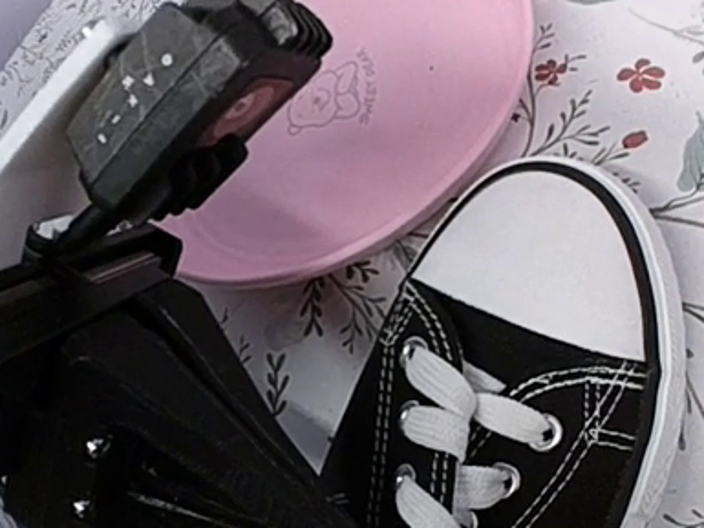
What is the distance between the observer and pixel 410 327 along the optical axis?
0.543 feet

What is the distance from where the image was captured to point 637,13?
0.719 ft

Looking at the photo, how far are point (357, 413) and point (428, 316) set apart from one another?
35 millimetres

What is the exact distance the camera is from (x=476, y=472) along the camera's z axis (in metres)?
0.14

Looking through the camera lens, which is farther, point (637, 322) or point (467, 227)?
point (467, 227)

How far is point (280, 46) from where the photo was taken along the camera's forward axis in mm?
107

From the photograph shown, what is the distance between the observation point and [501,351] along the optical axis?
15.3cm

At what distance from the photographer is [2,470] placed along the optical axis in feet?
0.42

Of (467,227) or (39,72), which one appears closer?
(467,227)

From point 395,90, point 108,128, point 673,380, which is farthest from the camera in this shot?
point 395,90

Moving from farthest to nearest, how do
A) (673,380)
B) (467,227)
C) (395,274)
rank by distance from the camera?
1. (395,274)
2. (467,227)
3. (673,380)

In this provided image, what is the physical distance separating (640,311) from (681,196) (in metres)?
0.06

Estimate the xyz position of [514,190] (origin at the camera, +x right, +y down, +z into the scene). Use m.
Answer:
(0.045, -0.020, 0.168)

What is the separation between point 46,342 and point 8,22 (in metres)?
0.63

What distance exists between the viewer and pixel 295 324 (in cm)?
23.2

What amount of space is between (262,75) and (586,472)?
0.375 ft

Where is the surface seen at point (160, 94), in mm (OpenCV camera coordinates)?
(-33, -30, 104)

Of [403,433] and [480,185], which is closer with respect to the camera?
[403,433]

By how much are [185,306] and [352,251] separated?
0.06m

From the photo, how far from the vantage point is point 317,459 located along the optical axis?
0.20 metres

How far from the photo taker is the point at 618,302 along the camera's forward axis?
14.6 cm

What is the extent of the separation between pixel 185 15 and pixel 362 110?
0.16 metres

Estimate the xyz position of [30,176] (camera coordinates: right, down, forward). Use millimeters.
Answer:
(-67, -20, 119)
